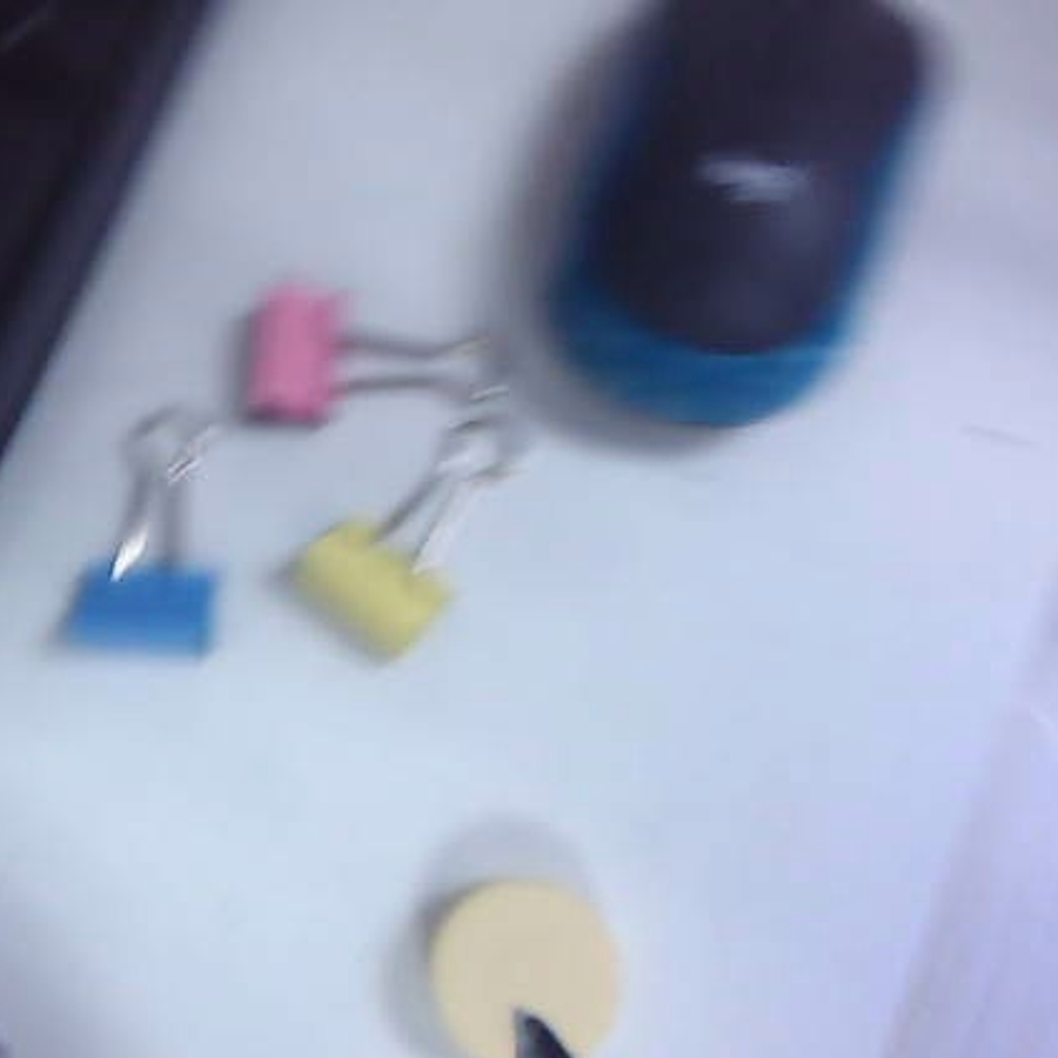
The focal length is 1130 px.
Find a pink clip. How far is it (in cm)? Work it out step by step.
Position in the image: (289, 382)
Edges: (291, 422), (299, 287)
Apparent span = sqrt((299 - 291)**2 + (422 - 287)**2) = 135 px
Real span ~ 2.7 cm
Distance from the camera = focal length * real span / apparent span = 1130 * 2.7 / 135 = 22.6 cm
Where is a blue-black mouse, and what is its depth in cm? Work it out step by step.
Position in the image: (740, 186)
Edges: (599, 148), (873, 244)
Apparent span = sqrt((873 - 599)**2 + (244 - 148)**2) = 290 px
Real span ~ 5.0 cm
Distance from the camera = focal length * real span / apparent span = 1130 * 5.0 / 290 = 19.5 cm
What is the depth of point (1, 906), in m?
0.213
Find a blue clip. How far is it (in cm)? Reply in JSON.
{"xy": [139, 602], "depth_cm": 21.5}
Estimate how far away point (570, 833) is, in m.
0.208
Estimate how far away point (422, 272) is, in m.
0.233
